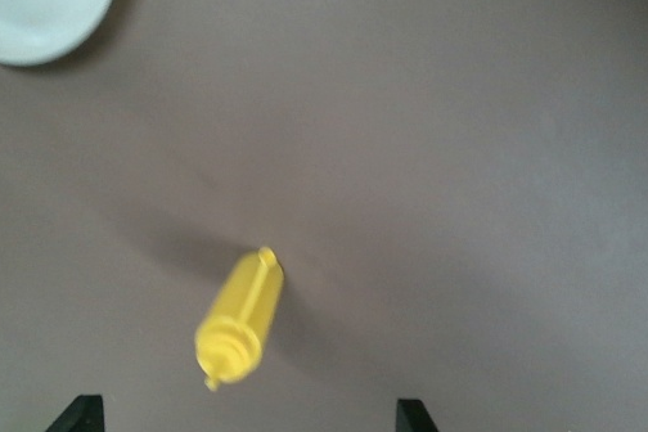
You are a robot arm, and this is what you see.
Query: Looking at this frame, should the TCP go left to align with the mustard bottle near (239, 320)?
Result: Yes
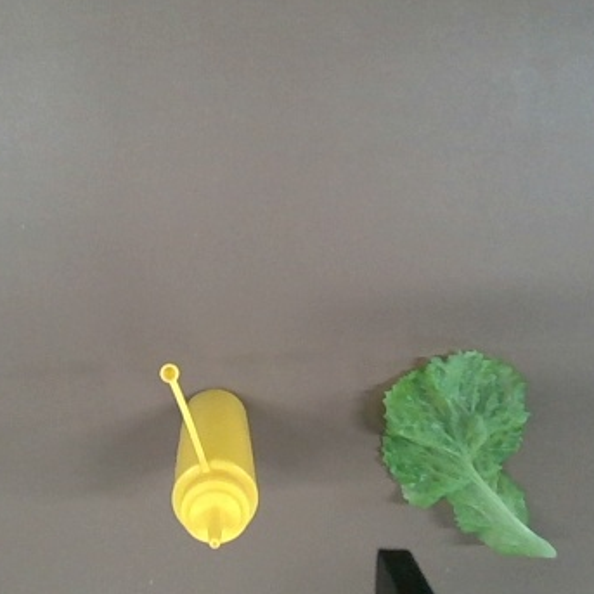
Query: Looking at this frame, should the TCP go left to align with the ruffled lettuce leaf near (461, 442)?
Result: No
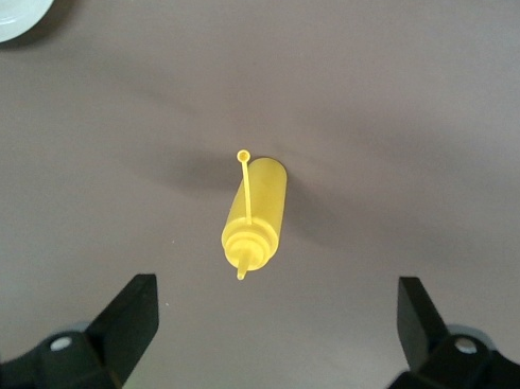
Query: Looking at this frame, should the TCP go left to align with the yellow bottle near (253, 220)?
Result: Yes
